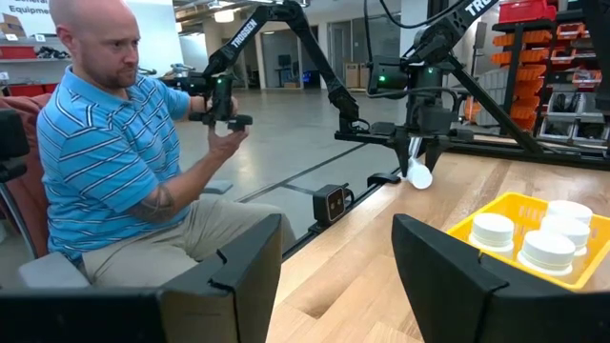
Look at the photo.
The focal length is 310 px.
### Which way should the shallow bright-yellow plastic basket at pixel (518,206) slide to reach the farther side edge of the photo, right or left?
left

### On a centred gripper, which side is a bumper pad against the bottle at pixel (492,232) least needed, right or left?
left

